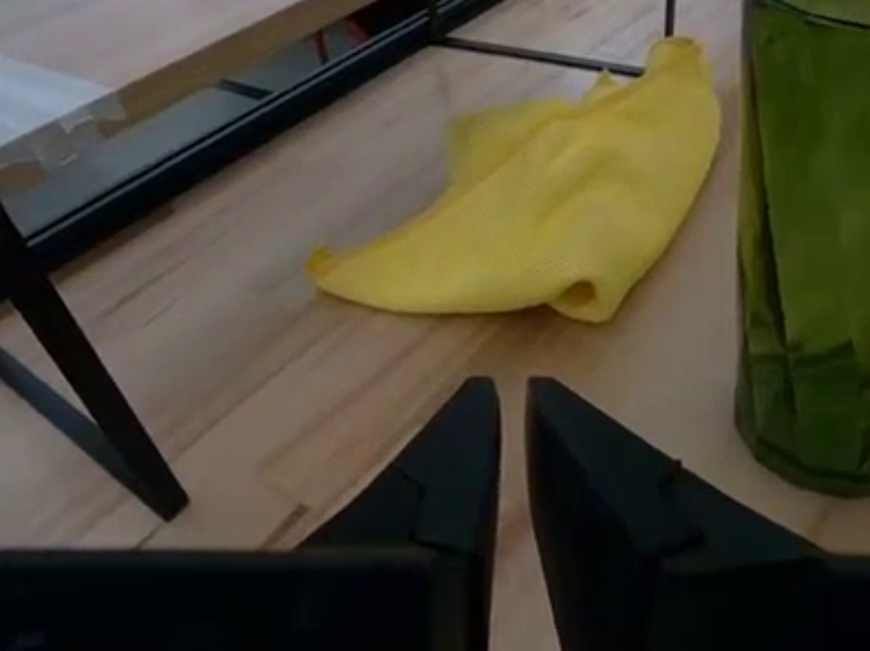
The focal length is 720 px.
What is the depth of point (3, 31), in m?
0.261
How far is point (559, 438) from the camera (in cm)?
8.3
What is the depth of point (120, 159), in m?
0.469
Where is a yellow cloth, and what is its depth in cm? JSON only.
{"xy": [546, 230], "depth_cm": 31.8}
